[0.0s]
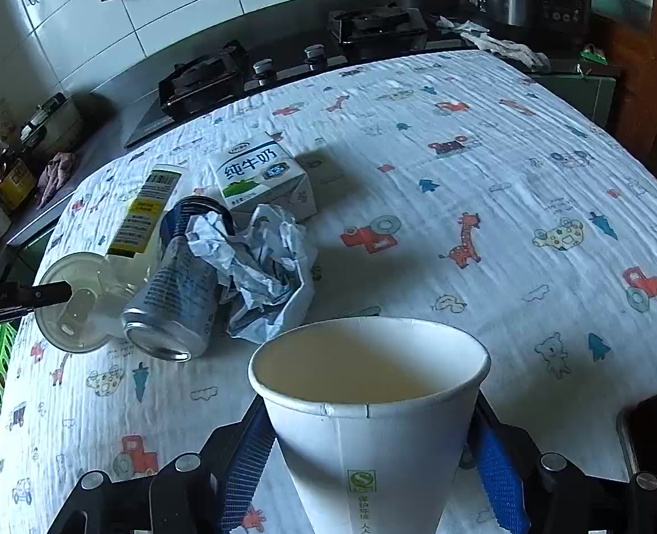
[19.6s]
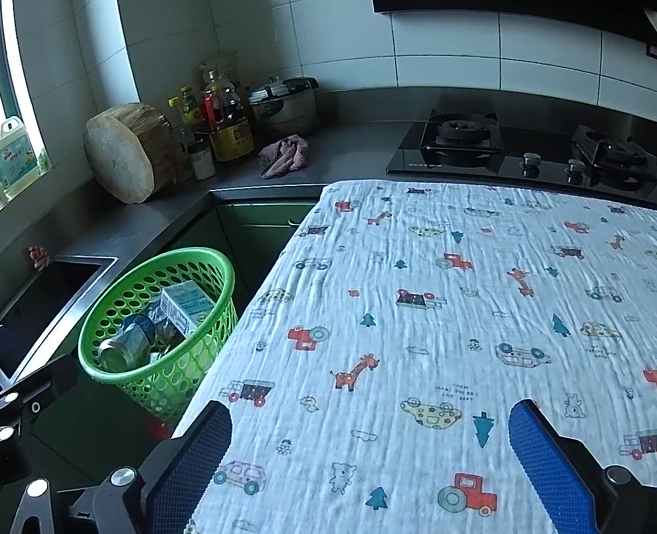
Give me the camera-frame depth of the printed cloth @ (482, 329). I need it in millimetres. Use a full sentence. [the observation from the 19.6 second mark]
The printed cloth @ (482, 329) appears at a camera distance of 327 millimeters.
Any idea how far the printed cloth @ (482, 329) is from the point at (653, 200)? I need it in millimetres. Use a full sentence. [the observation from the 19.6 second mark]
The actual distance between the printed cloth @ (482, 329) and the point at (653, 200) is close to 622 millimeters.
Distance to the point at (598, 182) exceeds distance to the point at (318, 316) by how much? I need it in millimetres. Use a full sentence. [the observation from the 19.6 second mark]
From the viewpoint, the point at (598, 182) is farther than the point at (318, 316) by approximately 203 millimeters.
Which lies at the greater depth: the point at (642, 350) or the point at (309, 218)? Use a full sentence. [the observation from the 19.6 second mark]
Of the point at (642, 350) and the point at (309, 218), the one sitting further away is the point at (309, 218).
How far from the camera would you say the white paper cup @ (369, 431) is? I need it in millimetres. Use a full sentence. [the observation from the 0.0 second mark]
Along the camera's viewing axis, the white paper cup @ (369, 431) is 73 millimeters out.
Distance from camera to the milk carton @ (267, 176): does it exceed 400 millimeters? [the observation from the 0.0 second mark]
No
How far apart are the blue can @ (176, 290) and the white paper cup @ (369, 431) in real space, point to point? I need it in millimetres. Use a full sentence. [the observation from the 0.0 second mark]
Between the blue can @ (176, 290) and the white paper cup @ (369, 431), the distance is 161 millimeters.
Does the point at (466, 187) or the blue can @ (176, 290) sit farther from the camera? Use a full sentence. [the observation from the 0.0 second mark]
Of the point at (466, 187) and the blue can @ (176, 290), the one with the larger depth is the point at (466, 187).
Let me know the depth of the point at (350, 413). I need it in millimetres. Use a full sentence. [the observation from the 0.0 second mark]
The point at (350, 413) lies at roughly 73 millimeters from the camera.
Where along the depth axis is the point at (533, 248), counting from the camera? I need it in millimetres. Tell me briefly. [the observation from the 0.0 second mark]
The point at (533, 248) sits 217 millimeters from the camera.
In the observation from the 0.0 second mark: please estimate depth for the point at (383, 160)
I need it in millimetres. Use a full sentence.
The point at (383, 160) lies at roughly 316 millimeters from the camera.
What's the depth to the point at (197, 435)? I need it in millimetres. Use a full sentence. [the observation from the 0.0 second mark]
From the lens, the point at (197, 435) is about 192 millimeters away.
